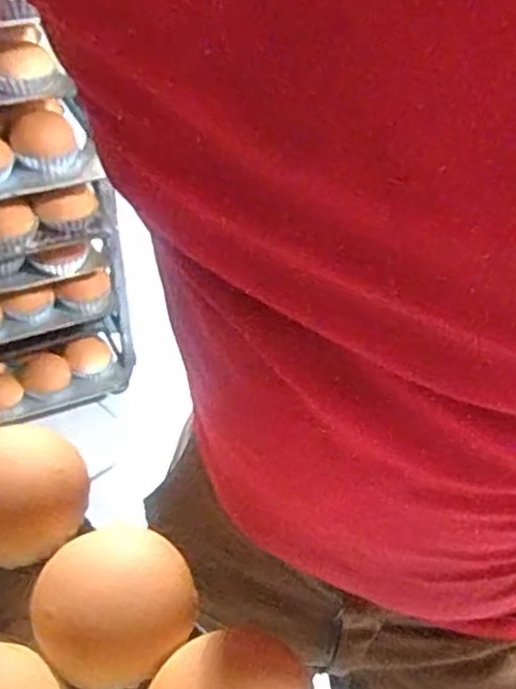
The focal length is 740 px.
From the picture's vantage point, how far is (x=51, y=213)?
119.9 cm

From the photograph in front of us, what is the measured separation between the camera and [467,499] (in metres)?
0.280

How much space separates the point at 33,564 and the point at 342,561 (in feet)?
0.739

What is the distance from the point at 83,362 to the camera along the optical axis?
4.957ft

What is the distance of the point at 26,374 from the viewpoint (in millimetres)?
1458

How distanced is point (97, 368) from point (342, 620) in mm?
1146

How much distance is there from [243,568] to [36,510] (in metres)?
0.146

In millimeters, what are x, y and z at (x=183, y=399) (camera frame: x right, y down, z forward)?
(-157, 127, 1590)

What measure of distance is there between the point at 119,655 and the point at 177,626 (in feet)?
0.116

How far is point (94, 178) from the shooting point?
3.940 feet

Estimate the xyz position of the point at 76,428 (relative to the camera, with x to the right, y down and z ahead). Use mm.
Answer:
(-365, 179, 1499)

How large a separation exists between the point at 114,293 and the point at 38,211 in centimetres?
25.9

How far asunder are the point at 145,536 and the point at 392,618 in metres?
0.163

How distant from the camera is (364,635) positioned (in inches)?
17.83

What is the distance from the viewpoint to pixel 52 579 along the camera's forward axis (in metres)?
0.431

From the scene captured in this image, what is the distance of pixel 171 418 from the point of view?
1.576 meters

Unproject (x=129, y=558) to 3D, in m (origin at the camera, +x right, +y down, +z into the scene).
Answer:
(-0.078, 0.133, 0.441)

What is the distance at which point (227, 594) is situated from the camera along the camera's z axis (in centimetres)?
52.3
